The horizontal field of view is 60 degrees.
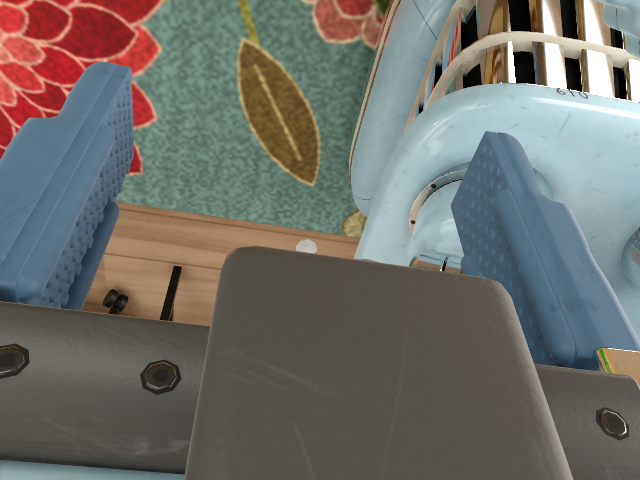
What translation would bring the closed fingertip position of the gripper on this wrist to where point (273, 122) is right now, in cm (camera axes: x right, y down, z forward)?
(-8.7, -20.3, 92.7)

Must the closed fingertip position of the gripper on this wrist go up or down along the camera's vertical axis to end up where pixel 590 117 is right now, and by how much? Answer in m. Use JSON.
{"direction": "up", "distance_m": 0.102}

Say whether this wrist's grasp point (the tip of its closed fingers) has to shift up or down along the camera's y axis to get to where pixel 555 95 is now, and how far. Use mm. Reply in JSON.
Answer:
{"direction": "up", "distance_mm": 126}

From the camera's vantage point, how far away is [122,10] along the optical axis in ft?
3.065

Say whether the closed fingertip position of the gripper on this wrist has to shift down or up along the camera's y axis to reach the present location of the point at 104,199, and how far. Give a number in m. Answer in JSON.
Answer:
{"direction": "down", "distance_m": 0.018}

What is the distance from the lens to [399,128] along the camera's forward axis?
89.9 centimetres

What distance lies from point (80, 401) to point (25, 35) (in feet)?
3.574

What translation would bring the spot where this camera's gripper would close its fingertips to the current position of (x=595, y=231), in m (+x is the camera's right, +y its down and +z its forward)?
(0.344, 0.017, 0.526)

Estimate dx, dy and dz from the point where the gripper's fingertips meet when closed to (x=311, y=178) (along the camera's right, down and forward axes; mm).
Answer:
(-14, -103, 1020)

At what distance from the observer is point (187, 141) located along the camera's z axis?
1.112 metres

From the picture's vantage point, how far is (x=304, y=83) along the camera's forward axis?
1.026 metres

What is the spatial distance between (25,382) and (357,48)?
3.244ft

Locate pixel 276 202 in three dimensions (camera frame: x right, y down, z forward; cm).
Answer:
(-9.6, -8.3, 122.0)

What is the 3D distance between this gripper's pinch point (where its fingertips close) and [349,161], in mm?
935

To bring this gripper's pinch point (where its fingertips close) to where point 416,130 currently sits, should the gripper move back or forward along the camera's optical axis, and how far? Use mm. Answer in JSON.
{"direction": "forward", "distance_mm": 452}

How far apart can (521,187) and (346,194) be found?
3.523 ft

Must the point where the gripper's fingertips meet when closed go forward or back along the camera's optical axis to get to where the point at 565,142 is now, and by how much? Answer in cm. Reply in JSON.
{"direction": "forward", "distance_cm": 43.8}

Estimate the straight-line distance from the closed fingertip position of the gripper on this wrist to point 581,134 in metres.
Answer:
0.525

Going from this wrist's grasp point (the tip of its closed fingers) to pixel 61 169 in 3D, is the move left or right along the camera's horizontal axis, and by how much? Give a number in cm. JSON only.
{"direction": "left", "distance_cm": 4.6}

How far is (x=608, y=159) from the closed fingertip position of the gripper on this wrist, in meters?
0.560
